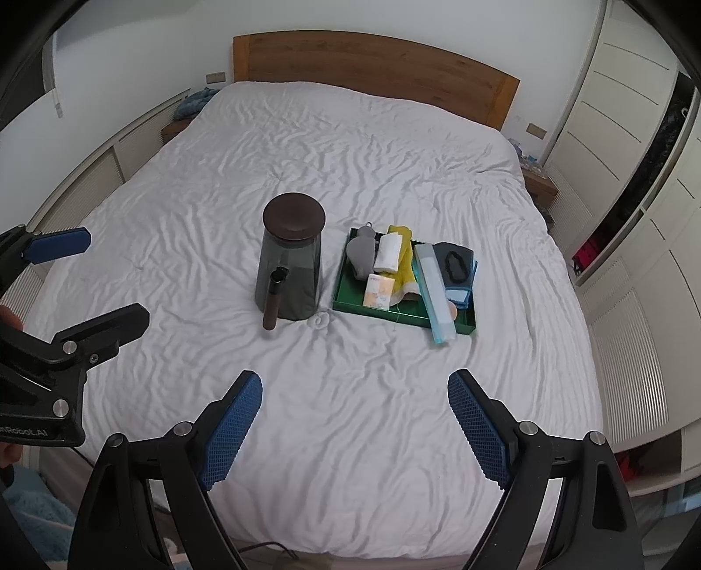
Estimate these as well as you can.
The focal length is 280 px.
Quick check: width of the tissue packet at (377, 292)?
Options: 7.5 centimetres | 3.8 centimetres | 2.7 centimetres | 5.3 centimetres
5.3 centimetres

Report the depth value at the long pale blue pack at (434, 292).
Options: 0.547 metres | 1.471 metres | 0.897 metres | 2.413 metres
0.547 metres

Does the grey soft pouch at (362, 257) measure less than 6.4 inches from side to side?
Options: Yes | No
Yes

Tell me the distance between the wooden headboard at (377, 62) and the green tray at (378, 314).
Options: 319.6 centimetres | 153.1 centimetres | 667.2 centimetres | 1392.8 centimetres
153.1 centimetres

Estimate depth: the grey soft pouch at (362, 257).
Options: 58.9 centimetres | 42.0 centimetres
58.9 centimetres

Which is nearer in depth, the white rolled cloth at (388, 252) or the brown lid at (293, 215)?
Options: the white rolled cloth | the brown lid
the brown lid

